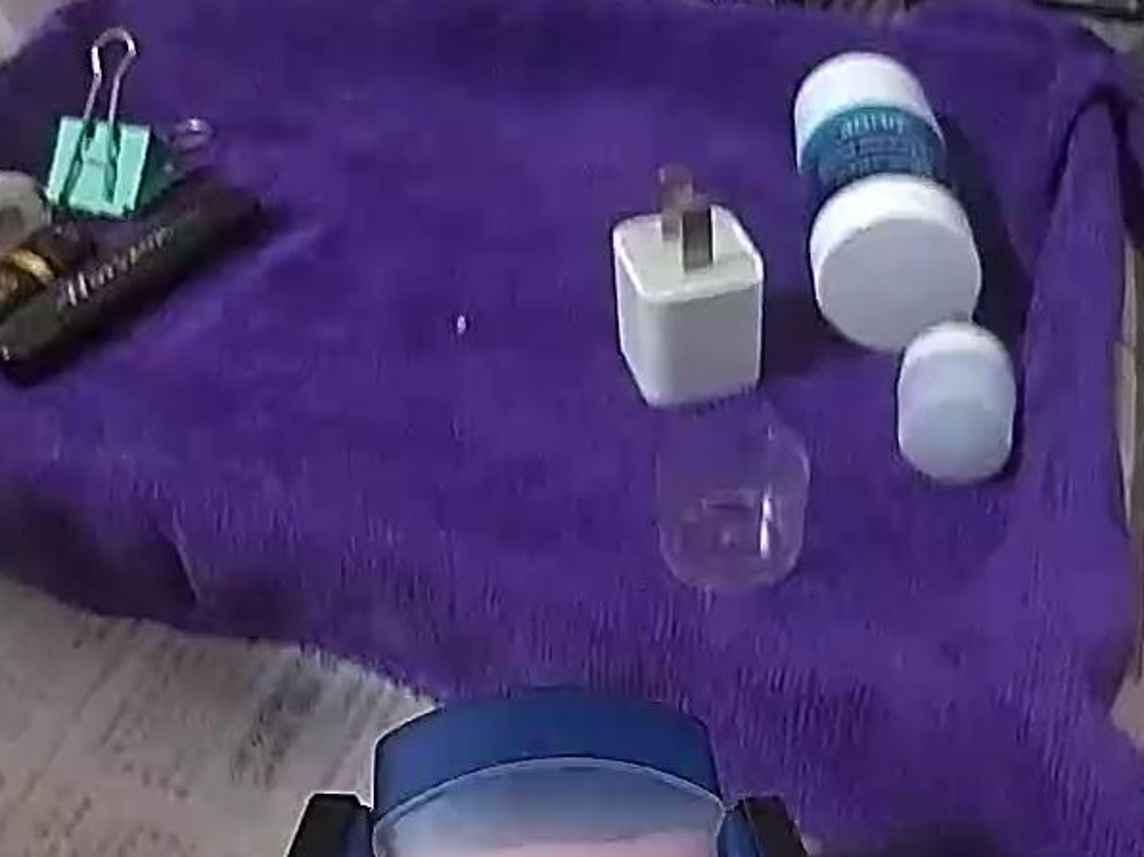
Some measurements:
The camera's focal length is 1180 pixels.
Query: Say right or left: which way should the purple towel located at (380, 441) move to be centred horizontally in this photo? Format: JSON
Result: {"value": "right"}
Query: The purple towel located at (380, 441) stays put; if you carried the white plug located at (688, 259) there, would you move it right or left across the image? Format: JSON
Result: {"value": "left"}
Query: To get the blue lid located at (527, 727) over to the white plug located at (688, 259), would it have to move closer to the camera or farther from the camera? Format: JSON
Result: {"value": "farther"}
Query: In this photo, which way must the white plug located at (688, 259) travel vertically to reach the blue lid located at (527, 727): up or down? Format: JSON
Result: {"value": "down"}
